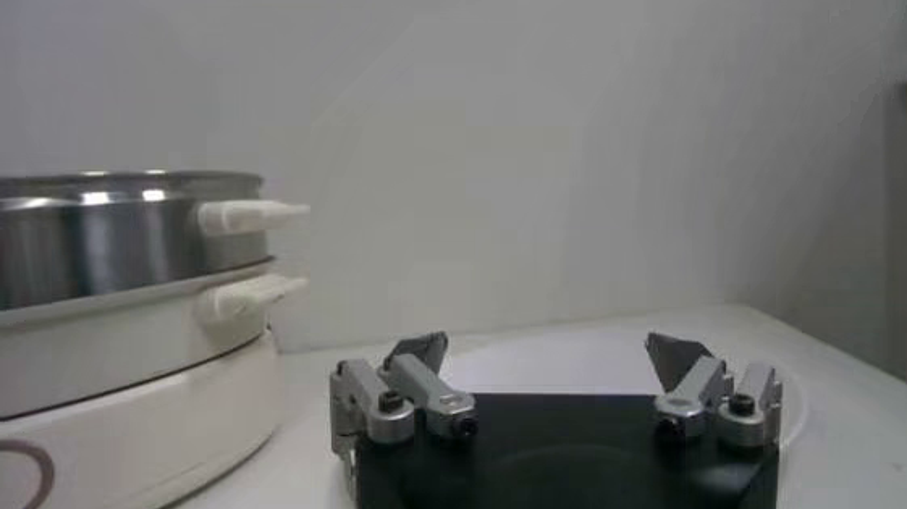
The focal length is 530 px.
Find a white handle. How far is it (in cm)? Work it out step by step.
Location: (228, 217)
Edge pixels: (198, 218), (293, 218)
Span in the image = 293 − 198 = 95 px
True span ≈ 7.0 cm
Distance = focal length × true span / span in the image = 530 × 7.0 / 95 = 39.1 cm
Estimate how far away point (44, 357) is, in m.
0.299
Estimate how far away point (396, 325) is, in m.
0.729
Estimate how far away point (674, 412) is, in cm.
14.7
